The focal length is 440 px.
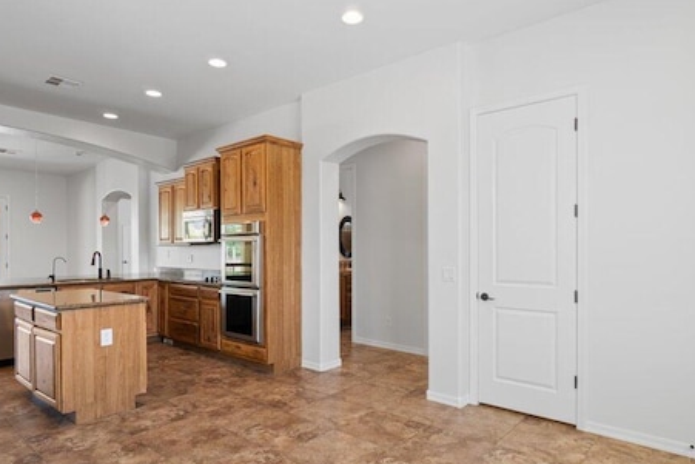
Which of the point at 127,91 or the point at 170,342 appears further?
the point at 170,342

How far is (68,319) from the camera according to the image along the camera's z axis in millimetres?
3473

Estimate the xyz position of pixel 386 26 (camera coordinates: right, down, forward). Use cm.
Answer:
(32, -165, 370)

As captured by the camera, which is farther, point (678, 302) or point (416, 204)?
point (416, 204)

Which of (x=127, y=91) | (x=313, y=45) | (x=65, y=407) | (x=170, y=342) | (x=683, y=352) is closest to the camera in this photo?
(x=683, y=352)

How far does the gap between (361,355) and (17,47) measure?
4714 millimetres

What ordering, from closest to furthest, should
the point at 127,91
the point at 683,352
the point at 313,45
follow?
the point at 683,352 < the point at 313,45 < the point at 127,91

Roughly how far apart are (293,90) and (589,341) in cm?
394

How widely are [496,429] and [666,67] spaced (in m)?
2.81

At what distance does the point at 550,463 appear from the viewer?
106 inches

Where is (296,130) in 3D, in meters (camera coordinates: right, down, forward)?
(-0.61, -1.22, 5.49)

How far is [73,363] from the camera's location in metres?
3.47

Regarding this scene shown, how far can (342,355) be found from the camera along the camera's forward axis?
18.5 ft

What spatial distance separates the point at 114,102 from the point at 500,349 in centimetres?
524

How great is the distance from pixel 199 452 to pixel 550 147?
3407mm

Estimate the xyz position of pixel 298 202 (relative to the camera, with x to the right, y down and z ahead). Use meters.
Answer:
(-0.58, -0.33, 5.24)

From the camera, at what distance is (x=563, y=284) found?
3.35m

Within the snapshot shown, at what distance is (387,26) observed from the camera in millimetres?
3695

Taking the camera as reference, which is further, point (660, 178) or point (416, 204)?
point (416, 204)

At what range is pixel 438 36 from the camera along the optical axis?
12.5 feet

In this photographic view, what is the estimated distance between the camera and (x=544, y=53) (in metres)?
3.56

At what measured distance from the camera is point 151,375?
190 inches

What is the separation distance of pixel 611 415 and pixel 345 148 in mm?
3444
